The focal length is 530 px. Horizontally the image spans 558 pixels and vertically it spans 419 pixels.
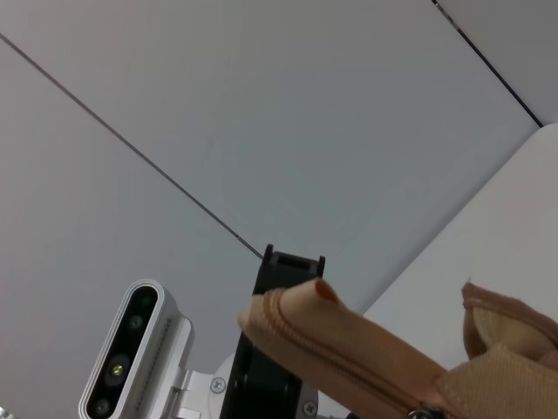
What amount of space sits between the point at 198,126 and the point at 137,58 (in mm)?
107

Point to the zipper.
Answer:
(349,358)

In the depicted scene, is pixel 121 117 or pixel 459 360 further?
pixel 121 117

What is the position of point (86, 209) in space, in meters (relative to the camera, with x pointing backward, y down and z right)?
(-0.670, -0.001, -0.250)

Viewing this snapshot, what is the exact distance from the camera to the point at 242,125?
683mm

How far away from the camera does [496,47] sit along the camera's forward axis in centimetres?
67.9

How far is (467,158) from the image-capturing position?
743 millimetres

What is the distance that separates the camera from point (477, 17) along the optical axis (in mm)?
664

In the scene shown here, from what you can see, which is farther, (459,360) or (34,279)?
(34,279)

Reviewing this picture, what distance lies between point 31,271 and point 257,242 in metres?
0.288

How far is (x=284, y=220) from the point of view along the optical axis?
717 millimetres

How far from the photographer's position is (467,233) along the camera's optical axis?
68.9 centimetres

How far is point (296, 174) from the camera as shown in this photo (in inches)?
27.85

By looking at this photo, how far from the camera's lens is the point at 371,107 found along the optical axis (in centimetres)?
70.8

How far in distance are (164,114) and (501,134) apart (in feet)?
1.514

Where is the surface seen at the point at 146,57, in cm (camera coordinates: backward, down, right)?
(-64.8, -18.7, -16.8)

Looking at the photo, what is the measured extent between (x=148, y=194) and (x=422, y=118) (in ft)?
1.244

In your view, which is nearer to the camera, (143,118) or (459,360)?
(459,360)
